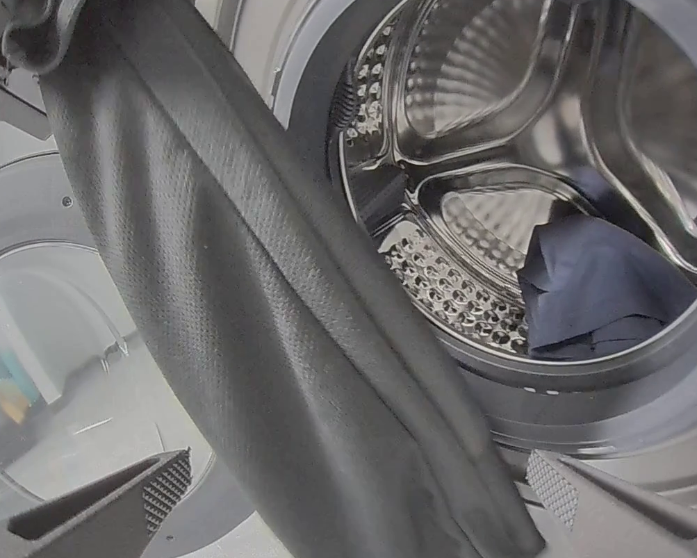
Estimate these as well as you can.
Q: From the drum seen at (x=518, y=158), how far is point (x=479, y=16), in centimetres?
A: 18.3 centimetres
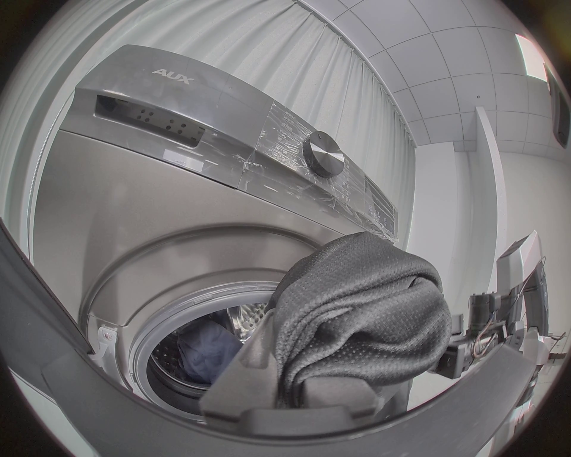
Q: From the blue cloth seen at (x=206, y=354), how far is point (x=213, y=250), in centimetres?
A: 36.2 centimetres
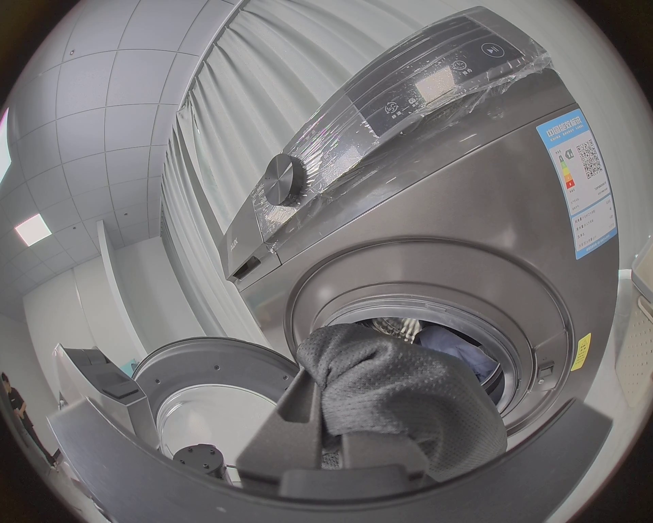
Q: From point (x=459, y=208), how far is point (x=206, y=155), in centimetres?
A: 180.8 centimetres
